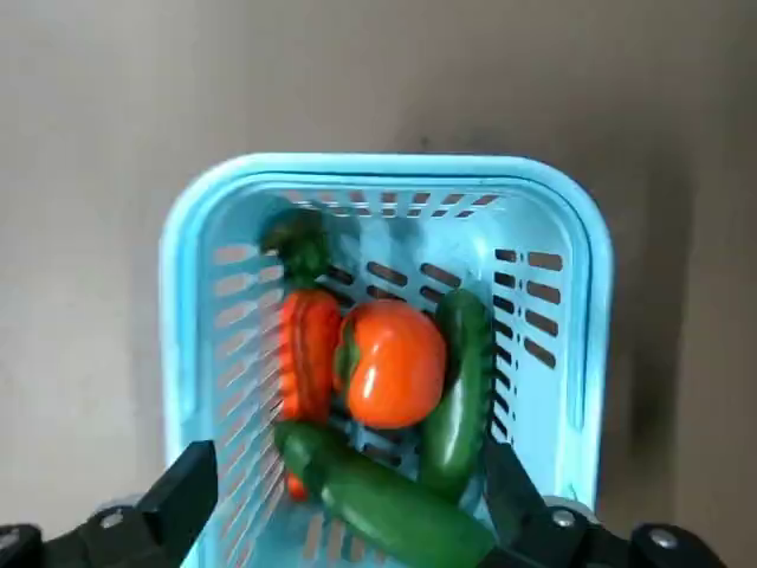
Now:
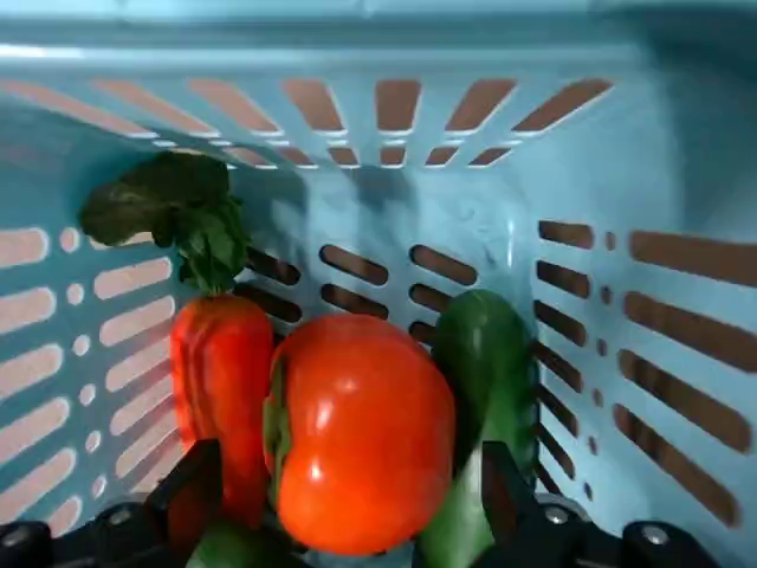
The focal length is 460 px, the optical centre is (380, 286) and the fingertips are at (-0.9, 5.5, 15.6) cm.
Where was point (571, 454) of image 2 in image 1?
[508, 375]
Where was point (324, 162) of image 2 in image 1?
[376, 214]
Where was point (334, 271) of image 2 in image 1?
[374, 278]
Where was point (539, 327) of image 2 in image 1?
[495, 309]
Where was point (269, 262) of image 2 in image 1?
[334, 271]
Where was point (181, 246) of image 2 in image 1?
[288, 260]
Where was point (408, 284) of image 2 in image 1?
[419, 286]
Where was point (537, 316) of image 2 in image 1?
[494, 304]
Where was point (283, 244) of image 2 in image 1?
[345, 260]
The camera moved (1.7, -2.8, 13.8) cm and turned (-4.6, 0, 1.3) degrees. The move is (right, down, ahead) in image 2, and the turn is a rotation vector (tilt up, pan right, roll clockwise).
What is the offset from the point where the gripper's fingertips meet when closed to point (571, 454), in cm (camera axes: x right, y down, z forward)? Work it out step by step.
In image 1: (508, 375)
Lens distortion: small
Without the rotation = (508, 375) rotated by (4.6, 0, -1.3) degrees = (508, 334)
Disparity in y = 334 - 454 = -120 px
Pixels from centre = 334 - 286 = 48 px
Depth = (focal length * move down - pixels from centre * move ahead) / disparity = (460 * (-2.8) - 48 * 13.8) / (-120) = (-1288 - 662.4) / (-120) = -1950.4 / (-120) = 16.3 cm
Right of the camera = (x - centre x) * depth / focal length = (571 - 380) * 16.3 / 460 = 6.8 cm
Down from the camera = (y - centre y) * depth / focal length = (454 - 286) * 16.3 / 460 = 6.0 cm
Offset = (right, down, depth) - fingertips = (6.8, 6.0, 16.3) - (-0.9, 5.5, 15.6) = (7.7, 0.5, 0.7) cm
If I closed now, would that point be between the fingertips? no
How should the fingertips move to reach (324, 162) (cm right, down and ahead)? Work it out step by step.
In image 1: (376, 214)
Lens distortion: small
Without the rotation = (376, 214) rotated by (4.6, 0, -1.3) degrees = (374, 176)
Disparity in x = 374 - 324 = 50 px
Pixels from centre = 374 - 380 = -6 px
Depth = (focal length * move right - pixels from centre * move ahead) / disparity = (460 * 1.7 - (-6) * 13.8) / 50 = (782 - (-82.8)) / 50 = 864.8 / 50 = 17.3 cm
Right of the camera = (x - centre x) * depth / focal length = (324 - 380) * 17.3 / 460 = -2.1 cm
Down from the camera = (y - centre y) * depth / focal length = (162 - 286) * 17.3 / 460 = -4.7 cm
Offset = (right, down, depth) - fingertips = (-2.1, -4.7, 17.3) - (-0.9, 5.5, 15.6) = (-1.2, -10.2, 1.7) cm
If I closed now, would that point be between the fingertips? no
